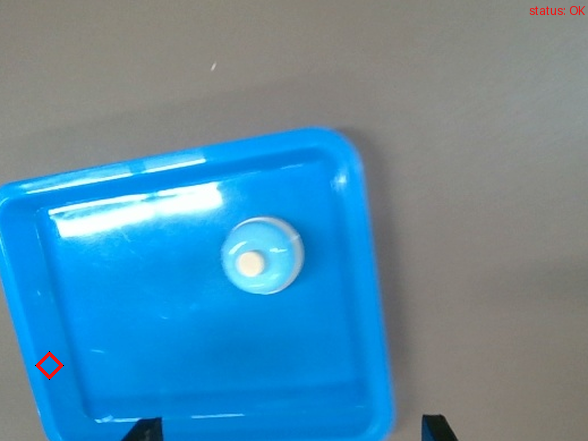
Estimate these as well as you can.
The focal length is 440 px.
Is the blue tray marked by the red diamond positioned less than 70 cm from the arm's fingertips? Yes.
